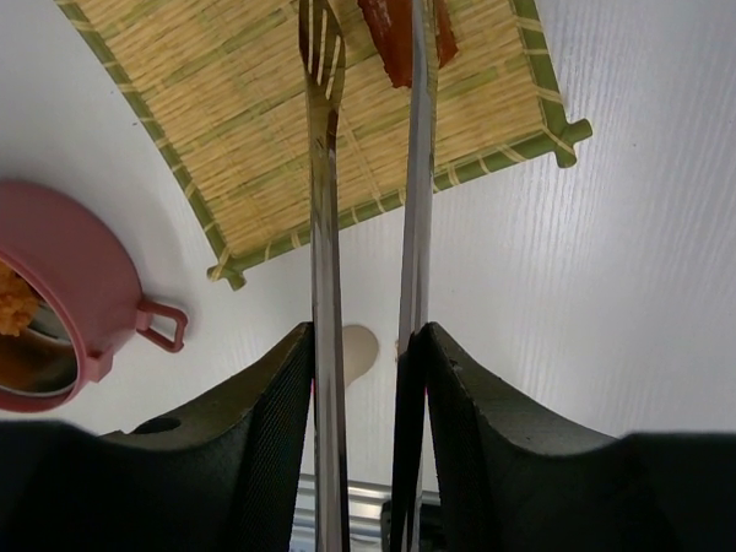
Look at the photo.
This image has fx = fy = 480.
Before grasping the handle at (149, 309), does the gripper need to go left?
yes

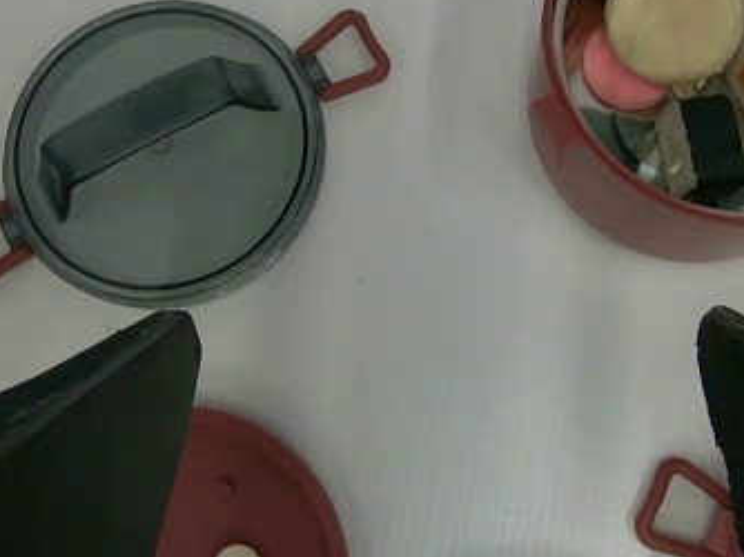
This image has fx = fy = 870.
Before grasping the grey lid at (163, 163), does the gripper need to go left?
yes

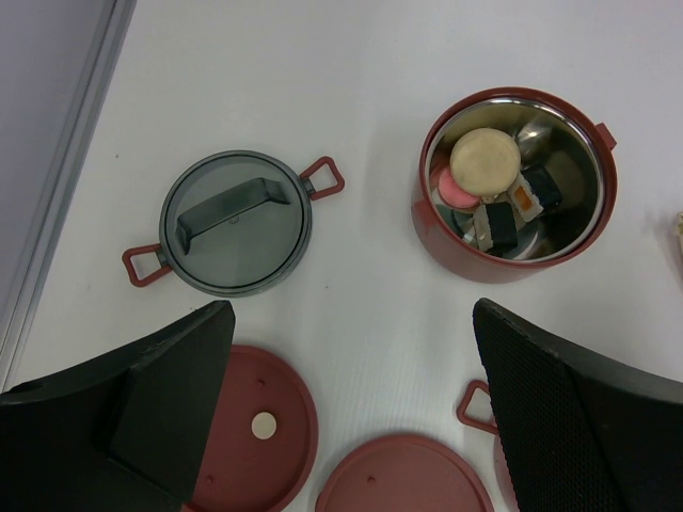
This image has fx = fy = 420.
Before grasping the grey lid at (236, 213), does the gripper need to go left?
yes

